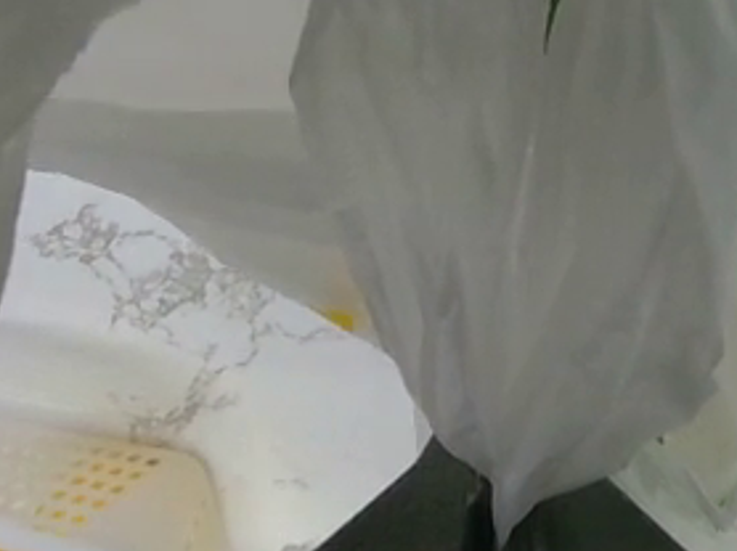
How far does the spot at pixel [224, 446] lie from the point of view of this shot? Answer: The camera is 52.7 cm from the spot at pixel [224, 446].
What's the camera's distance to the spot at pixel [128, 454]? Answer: About 53.0 cm.
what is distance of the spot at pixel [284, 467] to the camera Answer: That's 52.0 cm.
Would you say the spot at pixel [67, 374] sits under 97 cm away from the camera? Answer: Yes.
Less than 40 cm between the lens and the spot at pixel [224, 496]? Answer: No.
